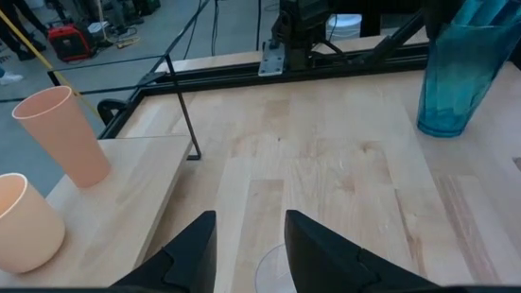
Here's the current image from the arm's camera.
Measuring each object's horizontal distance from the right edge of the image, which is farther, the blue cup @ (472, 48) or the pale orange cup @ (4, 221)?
the pale orange cup

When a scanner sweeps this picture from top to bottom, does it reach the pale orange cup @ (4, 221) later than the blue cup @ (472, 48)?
yes

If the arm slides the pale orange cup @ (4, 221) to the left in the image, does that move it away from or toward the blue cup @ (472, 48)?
away from

